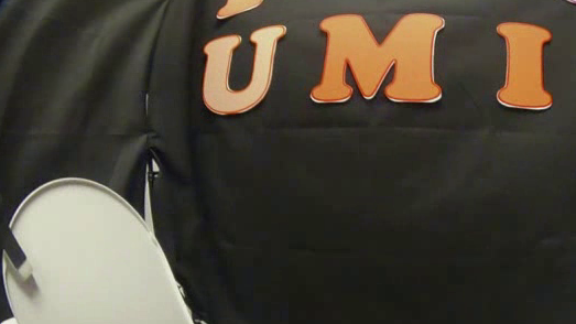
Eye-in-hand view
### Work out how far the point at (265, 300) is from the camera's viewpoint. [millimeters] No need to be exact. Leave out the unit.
1126

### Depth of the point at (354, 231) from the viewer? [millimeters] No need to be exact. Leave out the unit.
982

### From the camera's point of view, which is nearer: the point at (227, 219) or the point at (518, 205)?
point at (518, 205)

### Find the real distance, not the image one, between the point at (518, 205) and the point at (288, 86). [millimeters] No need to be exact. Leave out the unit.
780

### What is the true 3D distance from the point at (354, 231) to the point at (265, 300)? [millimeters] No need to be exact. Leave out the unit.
423

